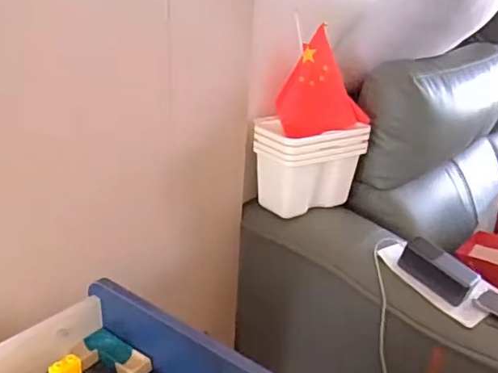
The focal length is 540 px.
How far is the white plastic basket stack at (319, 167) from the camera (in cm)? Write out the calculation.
Edge pixels: (252, 147), (368, 147)
Actual span ≈ 22.3 cm
Apparent span = 368 − 252 = 116 px
Distance from the camera = focal length × actual span / apparent span = 540 × 22.3 / 116 = 103.8 cm
